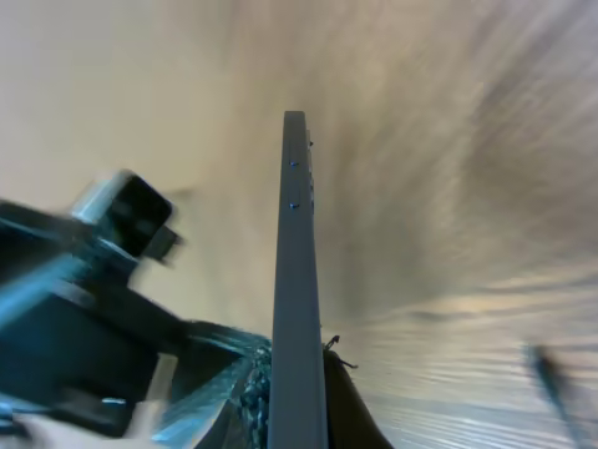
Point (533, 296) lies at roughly 20 cm from the camera.
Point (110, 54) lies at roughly 48 cm from the camera.
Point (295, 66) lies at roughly 37 cm from the camera.
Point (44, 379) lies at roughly 18 cm from the camera.
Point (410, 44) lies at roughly 24 cm from the camera.
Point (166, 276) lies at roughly 91 cm from the camera.
